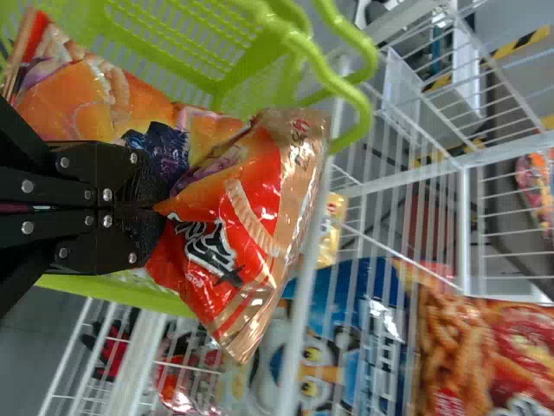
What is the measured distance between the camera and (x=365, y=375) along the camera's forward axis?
37.6 centimetres

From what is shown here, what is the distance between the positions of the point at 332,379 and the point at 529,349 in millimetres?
202

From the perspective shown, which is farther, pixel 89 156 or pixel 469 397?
pixel 469 397

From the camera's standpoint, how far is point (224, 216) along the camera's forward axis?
0.496 feet

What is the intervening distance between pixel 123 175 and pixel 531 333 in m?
0.331

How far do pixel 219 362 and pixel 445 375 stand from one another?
31.9cm

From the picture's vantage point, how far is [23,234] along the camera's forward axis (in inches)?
3.84

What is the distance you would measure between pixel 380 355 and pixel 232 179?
0.313 meters

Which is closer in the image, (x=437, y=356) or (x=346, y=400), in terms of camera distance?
(x=437, y=356)

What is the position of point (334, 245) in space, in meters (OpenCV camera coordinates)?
(0.091, 0.067, 0.577)

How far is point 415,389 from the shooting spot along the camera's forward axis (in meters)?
0.310

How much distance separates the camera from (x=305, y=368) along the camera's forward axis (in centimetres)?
40.7

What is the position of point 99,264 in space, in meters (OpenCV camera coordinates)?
(-0.070, 0.023, 0.131)

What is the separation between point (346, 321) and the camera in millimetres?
392

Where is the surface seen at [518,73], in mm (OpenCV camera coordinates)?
(1176, -658, 1669)

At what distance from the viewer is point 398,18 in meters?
0.292

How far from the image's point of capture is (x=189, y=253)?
0.517 feet

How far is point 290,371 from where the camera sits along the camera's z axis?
23.5cm

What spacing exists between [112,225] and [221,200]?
4.5 centimetres

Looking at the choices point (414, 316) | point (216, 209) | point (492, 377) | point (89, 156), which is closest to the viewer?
point (89, 156)

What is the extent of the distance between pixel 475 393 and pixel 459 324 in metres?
0.055

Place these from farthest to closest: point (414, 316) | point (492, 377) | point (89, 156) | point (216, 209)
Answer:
point (414, 316)
point (492, 377)
point (216, 209)
point (89, 156)
